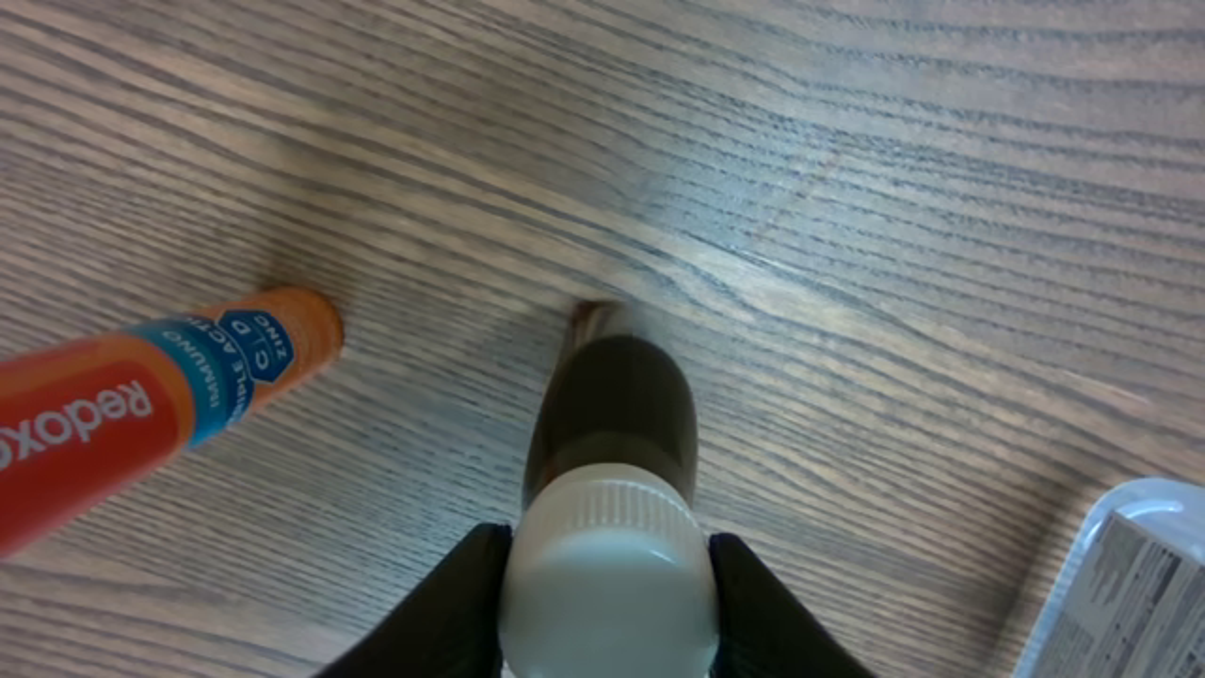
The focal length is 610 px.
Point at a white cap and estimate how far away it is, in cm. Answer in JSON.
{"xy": [609, 584], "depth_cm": 7.7}
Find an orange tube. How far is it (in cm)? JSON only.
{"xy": [119, 398], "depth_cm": 10.3}
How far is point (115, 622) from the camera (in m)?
0.203
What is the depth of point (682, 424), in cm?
12.9
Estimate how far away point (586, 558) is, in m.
0.077
